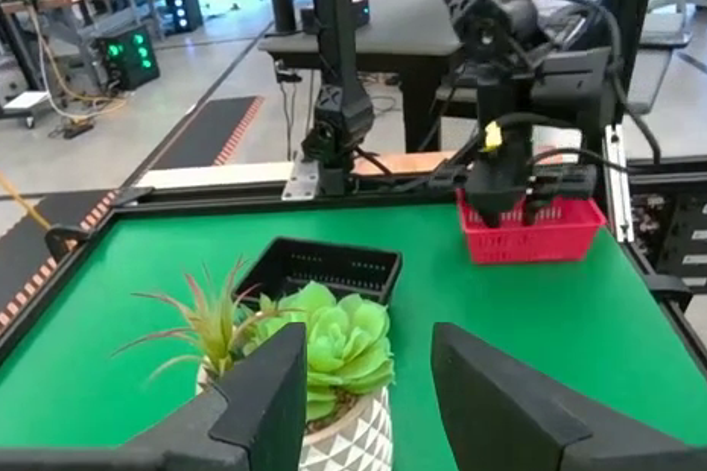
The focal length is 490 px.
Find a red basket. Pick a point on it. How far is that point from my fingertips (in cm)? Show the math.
Where the fingertips would meet: at (369, 346), depth ≈ 11.0 cm
Red basket: at (540, 233), depth ≈ 56.3 cm
Forward = object depth - fingertip depth = 56.3 - 11.0 = 45.3 cm
Right of the fingertips ≈ 23.9 cm
Down from the fingertips ≈ -5.0 cm
Straight-line distance = √(forward² + right² + down²) = √(45.3² + 23.9² + (-5.0)²) = 51.5 cm
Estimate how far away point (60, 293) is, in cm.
65.9
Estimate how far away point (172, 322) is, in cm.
58.5
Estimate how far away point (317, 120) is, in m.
0.685
